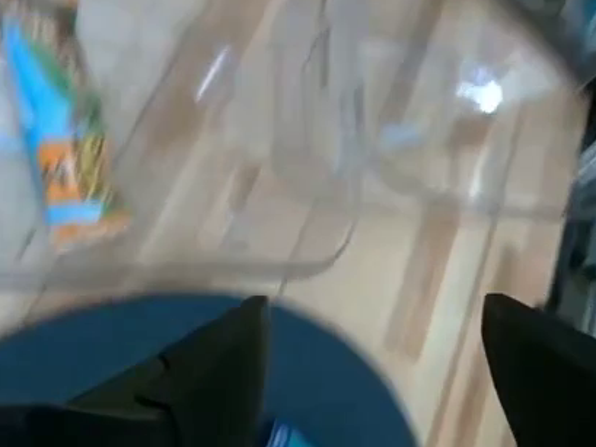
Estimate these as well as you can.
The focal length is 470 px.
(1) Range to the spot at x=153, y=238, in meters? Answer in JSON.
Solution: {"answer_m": 0.28}
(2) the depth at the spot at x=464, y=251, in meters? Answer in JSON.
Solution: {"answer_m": 0.39}
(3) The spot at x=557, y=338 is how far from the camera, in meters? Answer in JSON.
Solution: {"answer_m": 0.08}
